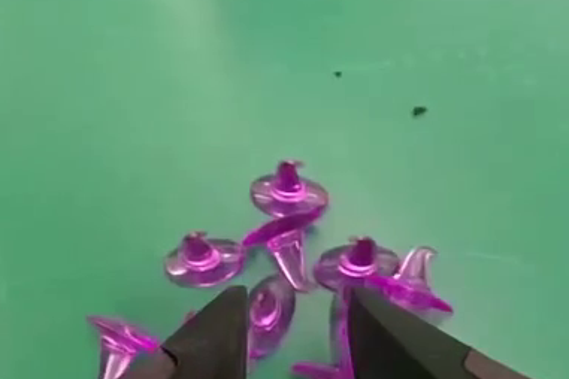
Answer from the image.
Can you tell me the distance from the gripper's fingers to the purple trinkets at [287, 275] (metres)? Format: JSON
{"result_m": 0.035}

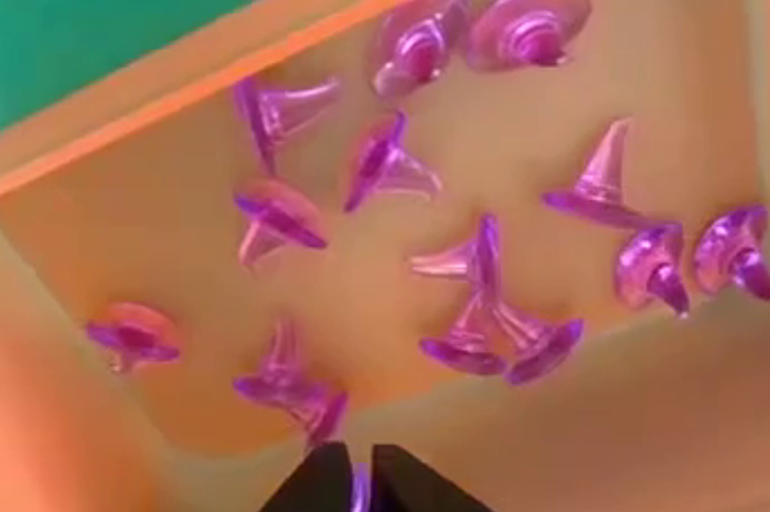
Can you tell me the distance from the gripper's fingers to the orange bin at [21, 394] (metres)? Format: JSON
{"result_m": 0.106}

